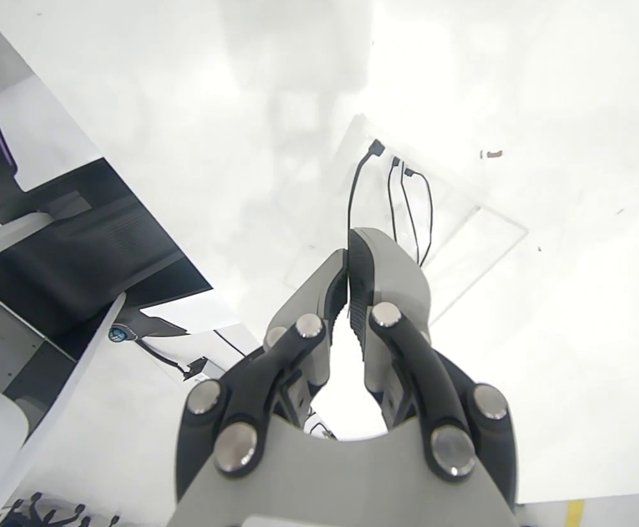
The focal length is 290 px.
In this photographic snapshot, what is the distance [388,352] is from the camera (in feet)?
0.259

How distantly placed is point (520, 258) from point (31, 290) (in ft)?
2.432

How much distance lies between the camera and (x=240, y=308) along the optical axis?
0.781 ft

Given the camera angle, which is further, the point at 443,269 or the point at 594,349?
the point at 594,349

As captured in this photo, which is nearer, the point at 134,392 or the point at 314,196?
the point at 314,196

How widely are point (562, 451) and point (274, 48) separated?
18.54 inches

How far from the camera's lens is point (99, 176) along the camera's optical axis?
0.586 metres

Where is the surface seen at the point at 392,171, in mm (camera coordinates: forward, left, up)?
(159, -43, 54)

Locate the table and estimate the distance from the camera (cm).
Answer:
(585,59), 11.6 cm

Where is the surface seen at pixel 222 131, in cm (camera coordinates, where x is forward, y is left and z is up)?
(16.0, 5.3, 7.4)

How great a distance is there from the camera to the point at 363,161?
15.7cm

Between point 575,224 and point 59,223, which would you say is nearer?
point 575,224

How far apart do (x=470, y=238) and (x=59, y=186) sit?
0.727m

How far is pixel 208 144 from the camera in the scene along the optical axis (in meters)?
0.165

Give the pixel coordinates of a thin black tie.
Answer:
(351,194)

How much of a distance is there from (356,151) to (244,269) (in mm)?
116

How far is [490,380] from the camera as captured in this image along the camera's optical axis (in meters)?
0.256

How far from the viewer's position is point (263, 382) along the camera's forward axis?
2.91 inches

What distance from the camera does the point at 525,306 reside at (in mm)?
202

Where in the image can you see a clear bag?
(487, 221)
